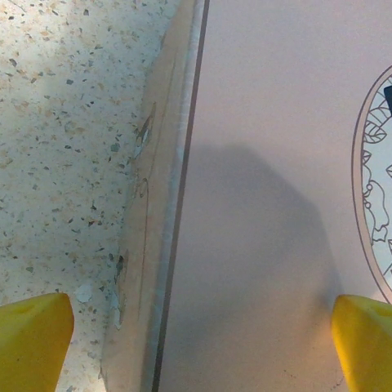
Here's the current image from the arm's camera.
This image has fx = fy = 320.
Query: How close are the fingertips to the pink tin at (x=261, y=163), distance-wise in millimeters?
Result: Approx. 47 mm
